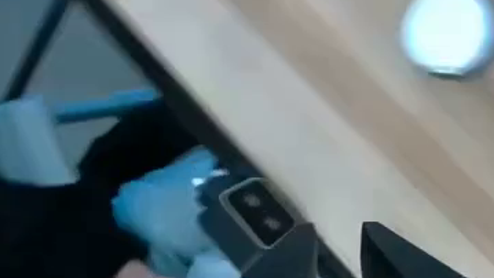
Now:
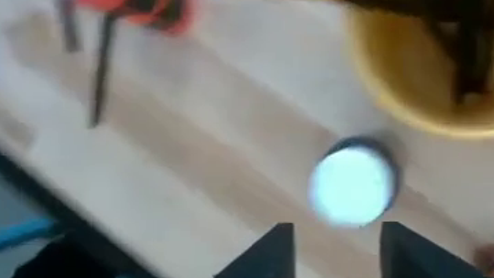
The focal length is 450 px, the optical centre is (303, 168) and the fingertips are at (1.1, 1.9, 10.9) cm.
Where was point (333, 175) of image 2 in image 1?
[432, 5]
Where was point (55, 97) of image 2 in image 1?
out of view
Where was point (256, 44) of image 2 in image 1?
out of view
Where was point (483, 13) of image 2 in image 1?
out of view
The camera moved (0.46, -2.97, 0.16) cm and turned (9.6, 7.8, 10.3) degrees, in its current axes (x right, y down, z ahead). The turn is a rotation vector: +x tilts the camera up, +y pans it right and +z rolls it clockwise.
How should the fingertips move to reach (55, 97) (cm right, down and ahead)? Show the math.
In image 1: out of view, so can't triangulate
Estimated depth ≈ 29.0 cm
Right of the camera ≈ -16.1 cm
Down from the camera ≈ -4.7 cm
From the fingertips = (right, down, depth) - fingertips = (-16.1, -4.7, 29.0) - (1.1, 1.9, 10.9) = (-17.2, -6.6, 18.1) cm
Between the fingers? no
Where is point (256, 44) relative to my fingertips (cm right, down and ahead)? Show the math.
In image 1: out of view, so can't triangulate
Estimated depth ≈ 25.4 cm
Right of the camera = (x - centre x) * depth / focal length = (256 - 303) * 25.4 / 450 = -2.7 cm
Down from the camera = (y - centre y) * depth / focal length = (44 - 168) * 25.4 / 450 = -7.0 cm
From the fingertips = (right, down, depth) - fingertips = (-2.7, -7.0, 25.4) - (1.1, 1.9, 10.9) = (-3.8, -8.9, 14.5) cm
Between the fingers? no
